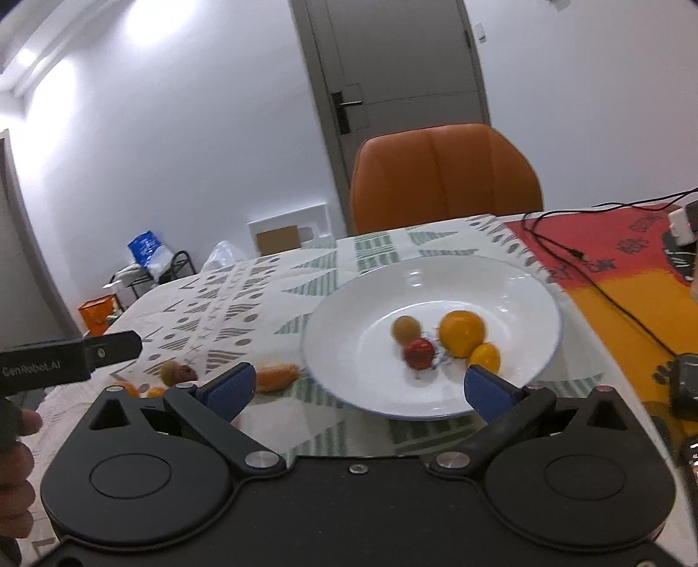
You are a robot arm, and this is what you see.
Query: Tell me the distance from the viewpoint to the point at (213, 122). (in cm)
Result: 149.4 cm
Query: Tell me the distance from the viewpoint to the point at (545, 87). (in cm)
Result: 87.4 cm
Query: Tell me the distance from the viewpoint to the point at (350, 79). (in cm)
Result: 140.4 cm
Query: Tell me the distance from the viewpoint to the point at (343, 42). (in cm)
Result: 130.5 cm
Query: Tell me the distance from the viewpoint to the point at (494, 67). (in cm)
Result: 119.2 cm
